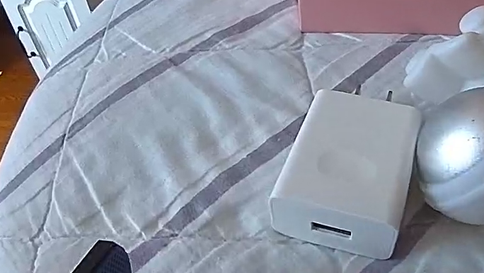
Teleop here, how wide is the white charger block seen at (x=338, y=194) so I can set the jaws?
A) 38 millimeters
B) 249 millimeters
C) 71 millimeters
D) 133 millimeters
A
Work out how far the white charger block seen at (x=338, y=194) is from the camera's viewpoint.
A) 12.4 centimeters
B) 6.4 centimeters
A
